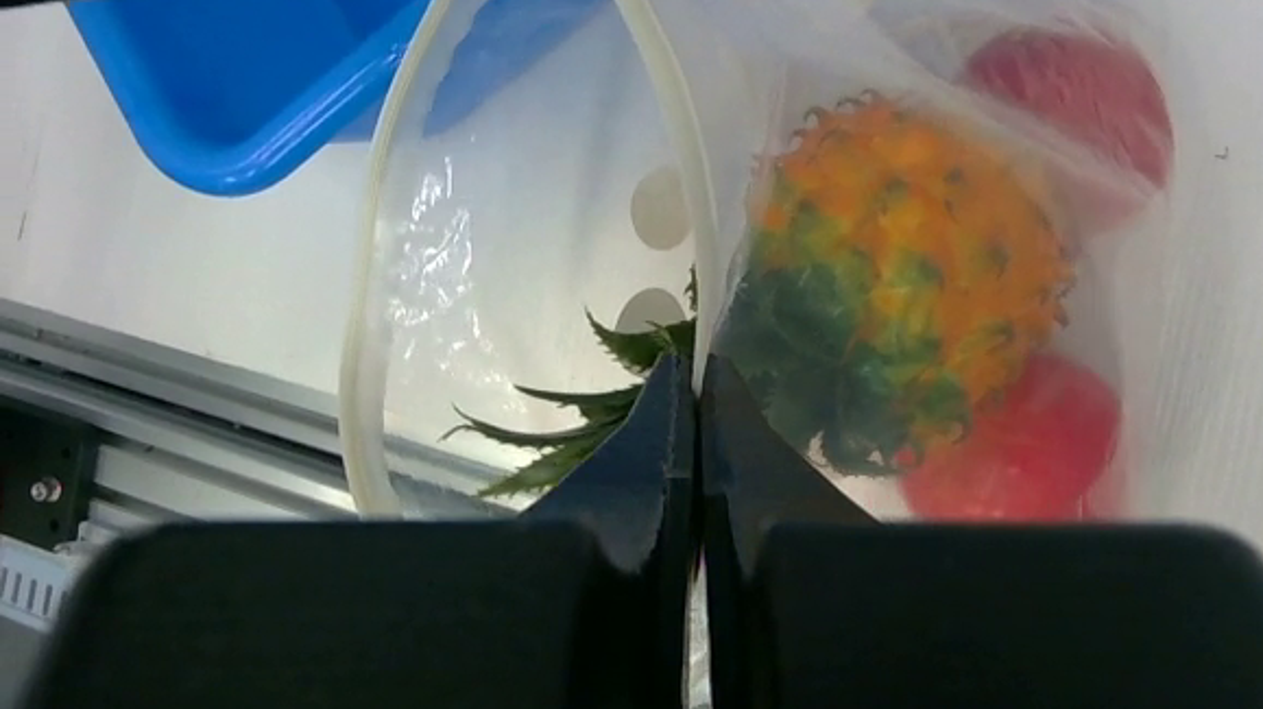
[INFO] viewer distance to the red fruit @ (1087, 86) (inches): 12.9
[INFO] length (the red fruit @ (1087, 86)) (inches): 3.0
